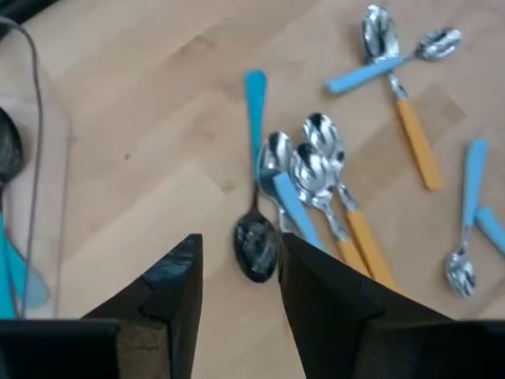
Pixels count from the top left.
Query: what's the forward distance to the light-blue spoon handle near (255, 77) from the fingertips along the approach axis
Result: 26.1 cm.
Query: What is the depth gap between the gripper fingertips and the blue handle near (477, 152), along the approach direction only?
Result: 23.7 cm.
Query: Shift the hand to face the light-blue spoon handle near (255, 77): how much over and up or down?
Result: Right: 3.9 cm; up: 4.7 cm.
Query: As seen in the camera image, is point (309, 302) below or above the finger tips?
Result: Below.
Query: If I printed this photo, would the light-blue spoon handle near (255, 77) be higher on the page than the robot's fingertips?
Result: Yes.
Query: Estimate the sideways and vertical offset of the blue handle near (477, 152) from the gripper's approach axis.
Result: Right: 26.3 cm; down: 2.2 cm.
